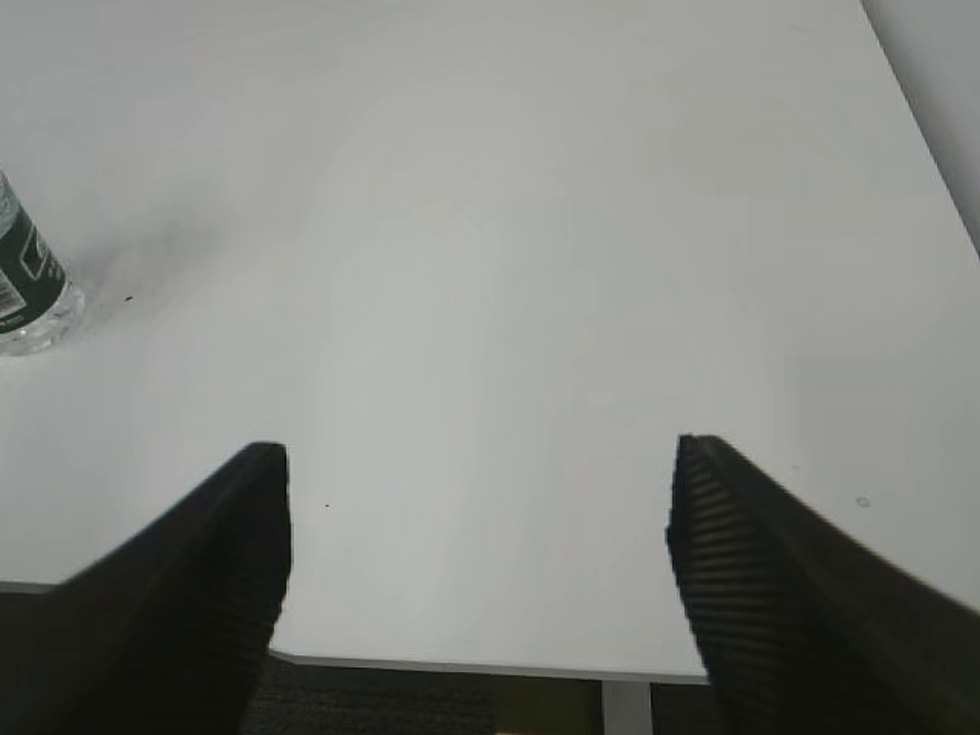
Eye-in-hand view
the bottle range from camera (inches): 15.4
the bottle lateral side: left
